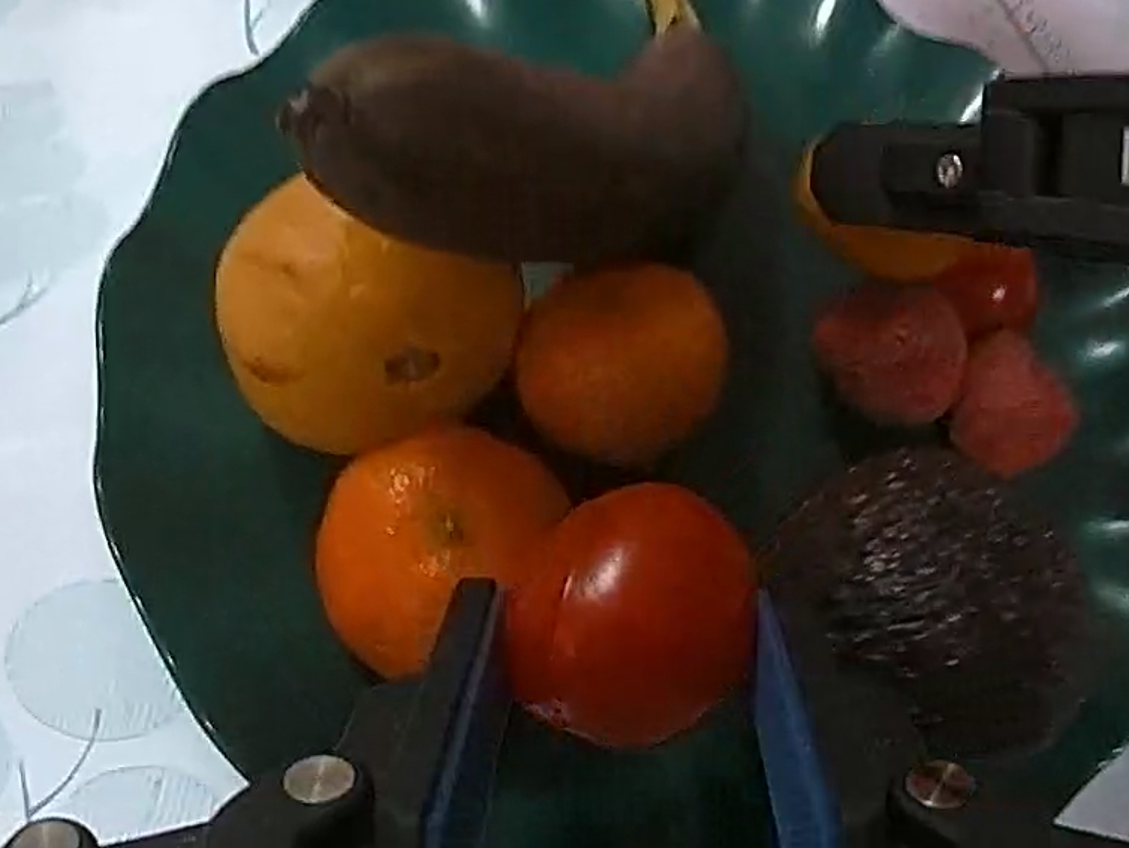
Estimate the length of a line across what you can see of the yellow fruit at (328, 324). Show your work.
True size ~ 5.2 cm
Opposite edges: (214, 274), (487, 394)
Size in pixels = sqrt((487 - 214)**2 + (394 - 274)**2) = 298 px
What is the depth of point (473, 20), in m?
0.215
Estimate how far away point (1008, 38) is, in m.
0.280
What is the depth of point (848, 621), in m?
0.128
